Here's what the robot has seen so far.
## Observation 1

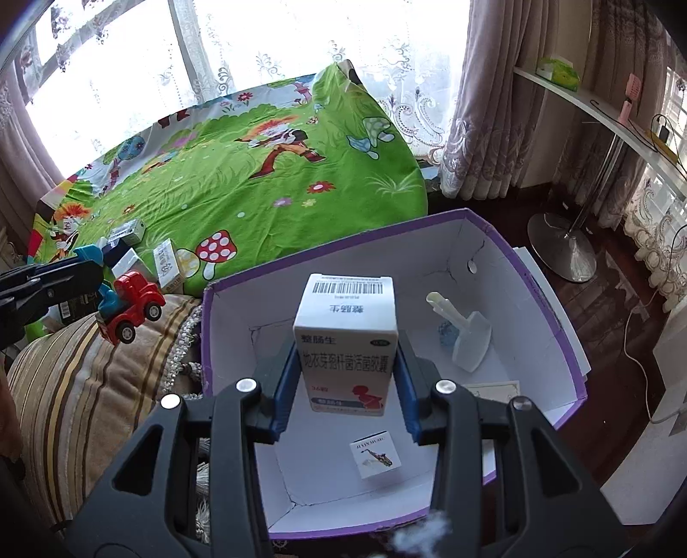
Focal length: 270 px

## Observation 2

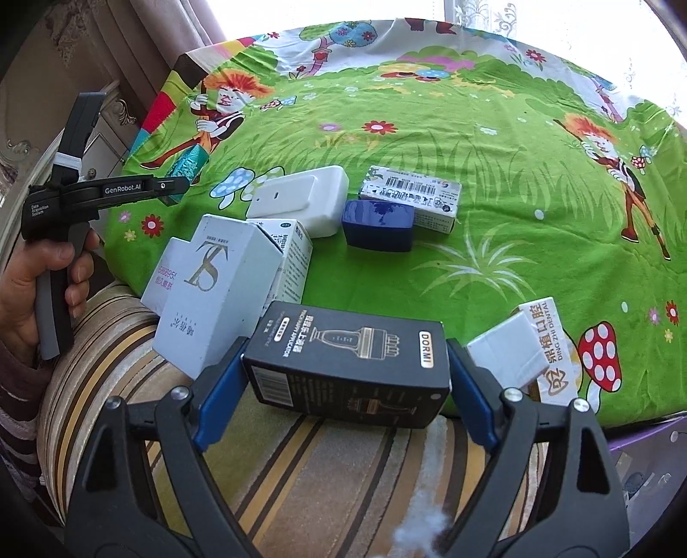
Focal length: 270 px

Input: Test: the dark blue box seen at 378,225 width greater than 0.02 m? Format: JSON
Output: {"value": true}
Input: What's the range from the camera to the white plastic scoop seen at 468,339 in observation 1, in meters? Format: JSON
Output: {"value_m": 0.275}
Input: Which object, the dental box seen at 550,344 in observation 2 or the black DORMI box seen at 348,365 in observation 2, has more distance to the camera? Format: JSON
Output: {"value": "dental box"}
